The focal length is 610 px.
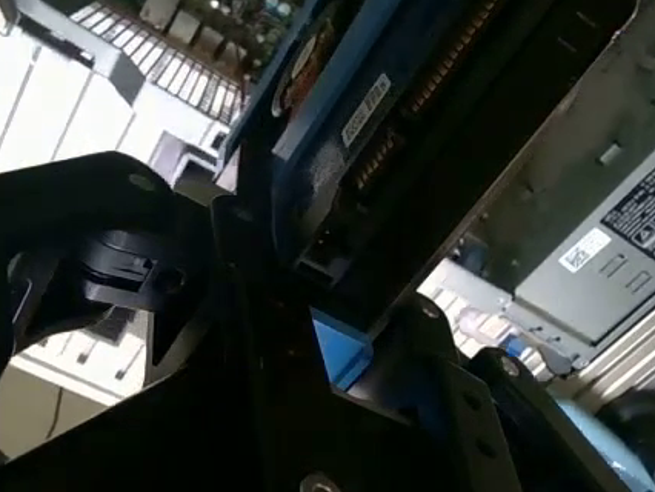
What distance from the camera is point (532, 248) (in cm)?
34.4

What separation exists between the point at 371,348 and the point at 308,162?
0.129ft

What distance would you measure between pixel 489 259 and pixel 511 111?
28.1 centimetres

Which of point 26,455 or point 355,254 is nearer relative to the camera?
point 26,455

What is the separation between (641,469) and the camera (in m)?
0.615

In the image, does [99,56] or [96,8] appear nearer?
[99,56]

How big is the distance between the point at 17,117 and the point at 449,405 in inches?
17.73

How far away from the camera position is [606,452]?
0.612 meters

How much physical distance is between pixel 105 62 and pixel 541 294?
0.843 ft

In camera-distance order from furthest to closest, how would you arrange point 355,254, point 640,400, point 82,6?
point 640,400 → point 82,6 → point 355,254

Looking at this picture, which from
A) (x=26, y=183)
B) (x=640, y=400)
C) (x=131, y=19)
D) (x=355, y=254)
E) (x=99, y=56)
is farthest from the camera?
(x=640, y=400)

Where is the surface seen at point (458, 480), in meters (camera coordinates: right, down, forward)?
(0.016, 0.030, 0.078)

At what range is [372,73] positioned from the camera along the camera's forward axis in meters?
0.114

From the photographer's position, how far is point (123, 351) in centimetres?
56.8

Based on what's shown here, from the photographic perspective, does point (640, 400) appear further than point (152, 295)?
Yes

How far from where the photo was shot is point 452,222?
103 millimetres

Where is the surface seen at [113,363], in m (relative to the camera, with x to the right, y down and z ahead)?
(-0.208, 0.114, 0.575)

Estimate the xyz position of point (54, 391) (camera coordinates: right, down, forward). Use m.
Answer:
(-0.275, 0.146, 0.594)

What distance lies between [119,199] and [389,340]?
5.5cm

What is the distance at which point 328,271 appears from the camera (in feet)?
0.358

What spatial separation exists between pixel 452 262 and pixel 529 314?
0.059 m

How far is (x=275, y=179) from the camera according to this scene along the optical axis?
13.3 cm

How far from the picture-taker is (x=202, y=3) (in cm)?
38.6
